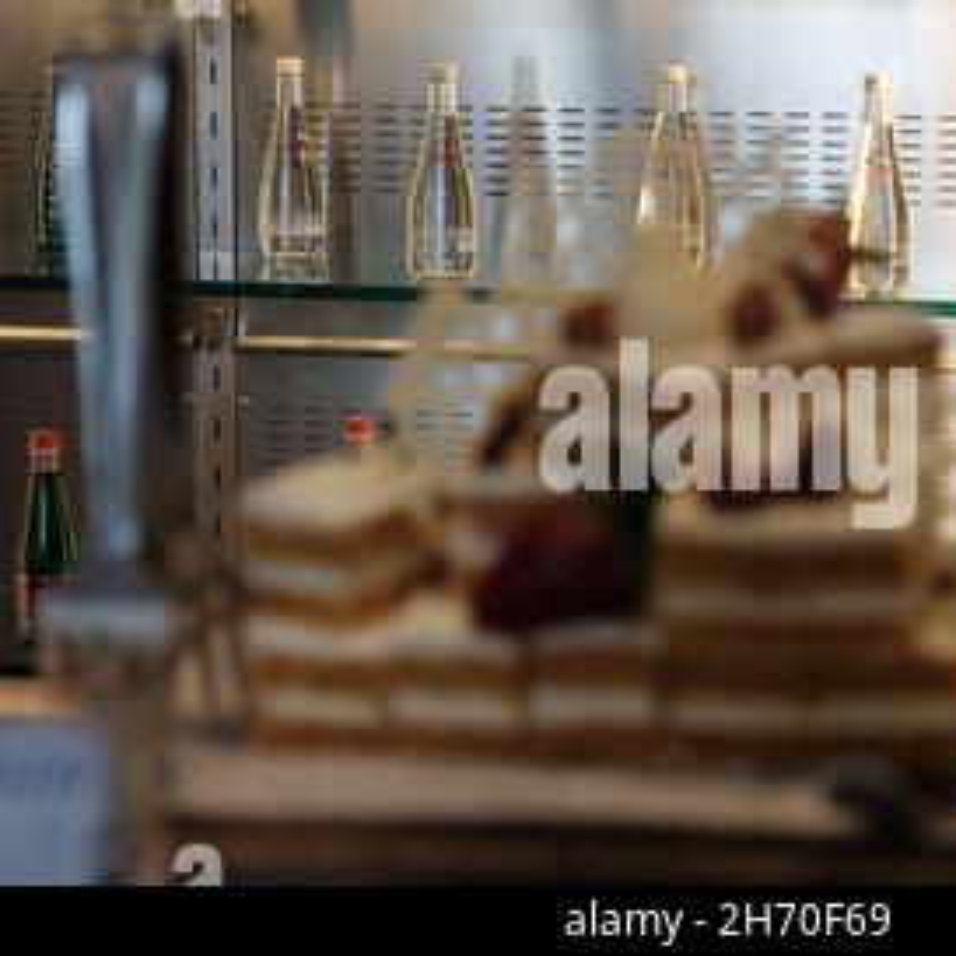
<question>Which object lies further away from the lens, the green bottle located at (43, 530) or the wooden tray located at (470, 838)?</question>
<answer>The green bottle.</answer>
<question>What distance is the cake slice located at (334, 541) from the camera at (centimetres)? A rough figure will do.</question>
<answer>About 118 centimetres.</answer>
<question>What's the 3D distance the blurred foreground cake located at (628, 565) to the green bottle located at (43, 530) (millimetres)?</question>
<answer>About 1809 millimetres.</answer>
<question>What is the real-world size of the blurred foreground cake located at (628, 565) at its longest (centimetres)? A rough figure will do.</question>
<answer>About 25 centimetres.</answer>
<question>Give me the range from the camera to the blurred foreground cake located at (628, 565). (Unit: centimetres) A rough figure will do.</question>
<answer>About 117 centimetres.</answer>
